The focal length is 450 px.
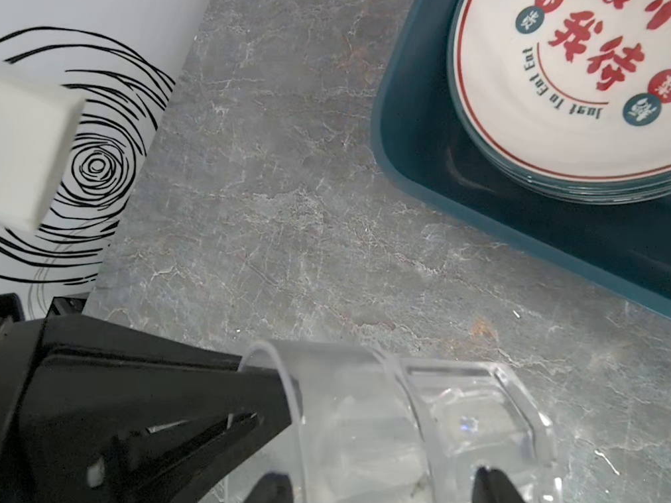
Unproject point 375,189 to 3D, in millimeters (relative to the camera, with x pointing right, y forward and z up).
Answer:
(35, 369, 49)

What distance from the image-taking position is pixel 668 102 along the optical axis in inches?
8.69

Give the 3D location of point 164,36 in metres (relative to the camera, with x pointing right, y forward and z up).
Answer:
(-0.222, 0.609, 0.267)

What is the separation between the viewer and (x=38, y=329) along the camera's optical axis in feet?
0.473

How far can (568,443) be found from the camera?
0.256 meters

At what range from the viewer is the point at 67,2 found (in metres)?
0.535

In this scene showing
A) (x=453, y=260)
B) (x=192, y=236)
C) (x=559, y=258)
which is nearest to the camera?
(x=559, y=258)

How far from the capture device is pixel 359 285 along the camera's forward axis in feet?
1.195

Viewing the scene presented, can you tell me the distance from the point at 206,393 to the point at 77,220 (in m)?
0.591

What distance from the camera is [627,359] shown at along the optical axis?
243 millimetres

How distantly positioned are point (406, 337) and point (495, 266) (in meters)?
0.083

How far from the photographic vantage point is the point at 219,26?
1.774ft

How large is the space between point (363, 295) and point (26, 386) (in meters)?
0.257

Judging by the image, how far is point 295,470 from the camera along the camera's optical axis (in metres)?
0.134

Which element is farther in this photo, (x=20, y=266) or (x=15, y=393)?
(x=20, y=266)

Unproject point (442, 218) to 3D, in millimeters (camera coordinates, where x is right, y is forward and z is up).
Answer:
(81, 327, 23)

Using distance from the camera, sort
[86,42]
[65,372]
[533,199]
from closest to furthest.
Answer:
[65,372], [533,199], [86,42]

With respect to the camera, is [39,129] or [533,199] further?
[533,199]

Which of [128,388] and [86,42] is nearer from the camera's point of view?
[128,388]

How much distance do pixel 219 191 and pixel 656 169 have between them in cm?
40.2

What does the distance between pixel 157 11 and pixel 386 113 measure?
0.450 metres

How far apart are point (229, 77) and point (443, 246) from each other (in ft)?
1.077

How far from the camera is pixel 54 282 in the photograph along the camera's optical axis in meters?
0.657
